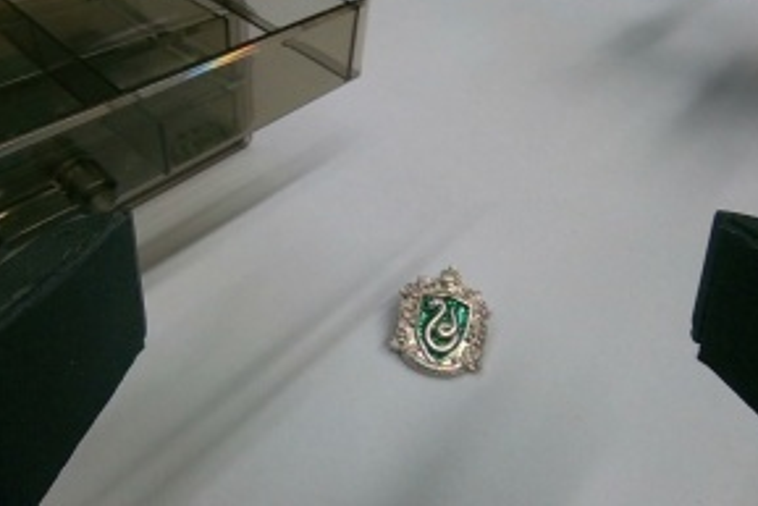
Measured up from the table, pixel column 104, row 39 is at 7.7 cm.
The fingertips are 9.9 cm off the table.
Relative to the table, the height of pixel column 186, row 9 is 7.8 cm.
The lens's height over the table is 18.1 cm.
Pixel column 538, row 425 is 0.0 cm above the table.
